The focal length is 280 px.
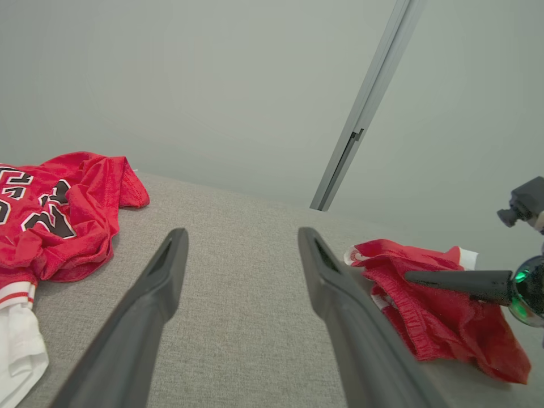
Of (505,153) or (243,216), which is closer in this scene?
(243,216)

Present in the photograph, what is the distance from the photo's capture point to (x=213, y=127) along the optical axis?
71.2 centimetres

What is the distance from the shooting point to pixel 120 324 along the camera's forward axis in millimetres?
63

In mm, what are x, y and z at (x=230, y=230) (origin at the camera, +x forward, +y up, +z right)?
(365, -36, -55)

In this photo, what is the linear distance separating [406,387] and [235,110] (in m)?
0.71

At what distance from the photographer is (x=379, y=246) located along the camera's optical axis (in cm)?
32.5

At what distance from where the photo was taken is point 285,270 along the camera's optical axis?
0.32 m

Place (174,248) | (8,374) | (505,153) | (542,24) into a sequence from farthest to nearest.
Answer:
(505,153)
(542,24)
(8,374)
(174,248)

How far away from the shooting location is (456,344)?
0.26m

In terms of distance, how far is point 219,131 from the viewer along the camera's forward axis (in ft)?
2.36

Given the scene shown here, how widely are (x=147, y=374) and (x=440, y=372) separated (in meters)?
0.30

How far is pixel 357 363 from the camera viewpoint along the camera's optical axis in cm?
6.0

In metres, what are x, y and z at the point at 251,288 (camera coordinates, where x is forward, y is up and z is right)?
(0.281, -0.086, -0.021)

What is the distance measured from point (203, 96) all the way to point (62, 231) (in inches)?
19.87

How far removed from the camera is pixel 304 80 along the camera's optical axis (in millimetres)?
696

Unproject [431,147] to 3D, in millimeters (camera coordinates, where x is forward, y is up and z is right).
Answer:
(828, 160, 452)

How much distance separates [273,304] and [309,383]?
0.08 meters

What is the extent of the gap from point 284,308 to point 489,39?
847 millimetres

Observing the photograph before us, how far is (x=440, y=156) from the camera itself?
84.2 centimetres

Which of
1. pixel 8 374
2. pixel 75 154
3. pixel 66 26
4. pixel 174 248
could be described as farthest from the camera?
pixel 66 26

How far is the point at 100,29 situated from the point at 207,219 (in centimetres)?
53.4

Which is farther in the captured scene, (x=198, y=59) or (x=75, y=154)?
(x=198, y=59)

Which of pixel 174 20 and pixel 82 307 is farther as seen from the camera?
pixel 174 20
